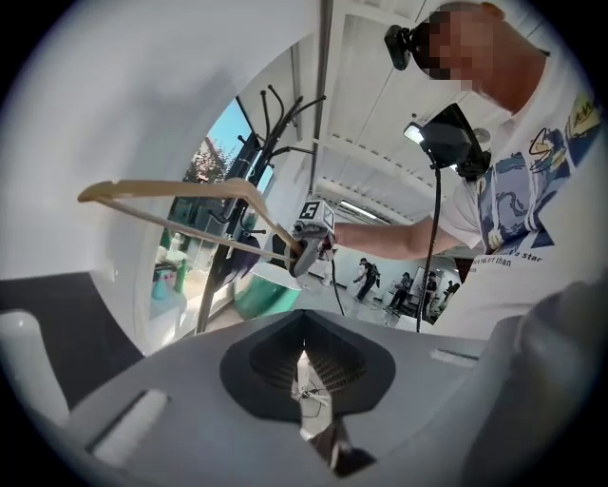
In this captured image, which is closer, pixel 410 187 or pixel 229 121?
pixel 229 121

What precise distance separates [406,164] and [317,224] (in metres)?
2.637

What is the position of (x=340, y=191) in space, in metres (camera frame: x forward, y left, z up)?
(3.983, -1.042, 1.415)

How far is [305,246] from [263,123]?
132.3 centimetres

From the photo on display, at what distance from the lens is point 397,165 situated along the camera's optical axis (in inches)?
82.29

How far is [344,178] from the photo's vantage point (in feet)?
11.035

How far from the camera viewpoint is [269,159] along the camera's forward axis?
21.90 inches

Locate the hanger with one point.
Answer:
[190, 191]

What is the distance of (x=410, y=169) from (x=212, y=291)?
303.3cm

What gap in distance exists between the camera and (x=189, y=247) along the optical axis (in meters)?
1.202

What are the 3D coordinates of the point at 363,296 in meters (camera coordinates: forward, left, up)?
(4.087, -1.810, -1.728)

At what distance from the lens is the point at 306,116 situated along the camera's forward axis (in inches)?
63.46

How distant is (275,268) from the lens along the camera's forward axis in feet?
6.920

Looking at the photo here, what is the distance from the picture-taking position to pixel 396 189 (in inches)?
107.45

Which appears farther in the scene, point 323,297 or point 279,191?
point 323,297

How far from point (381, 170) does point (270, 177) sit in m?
1.860

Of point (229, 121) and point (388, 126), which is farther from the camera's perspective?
point (388, 126)

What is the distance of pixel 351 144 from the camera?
2133mm
